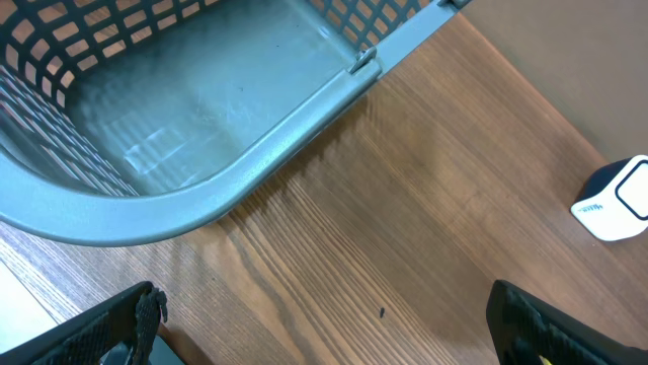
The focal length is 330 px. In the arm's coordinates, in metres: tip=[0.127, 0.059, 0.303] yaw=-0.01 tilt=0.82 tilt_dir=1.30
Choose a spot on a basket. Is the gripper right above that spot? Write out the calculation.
Basket: at (169, 94)
Going straight down, the gripper lands at: (249, 296)
Offset right in the picture ≈ -0.121 m
Offset up in the picture ≈ 0.238 m
Picture right, in the arm's axes = (cos(yaw), sin(yaw)) = (cos(-0.01), sin(-0.01)) = (1.000, -0.010)
Picture up, in the arm's axes = (-sin(yaw), cos(yaw)) = (0.010, 1.000)
Move = offset right × picture right + offset up × picture up = -0.121 × (1.000, -0.010) + 0.238 × (0.010, 1.000) = (-0.119, 0.239) m
Target = tip + move = (0.127, 0.059) + (-0.119, 0.239) = (0.008, 0.298) m
Distance to move = √((-0.119)² + 0.239²) = 0.267 m
Lined up (within 0.02 m)? 0.267 ≥ 0.02, so no
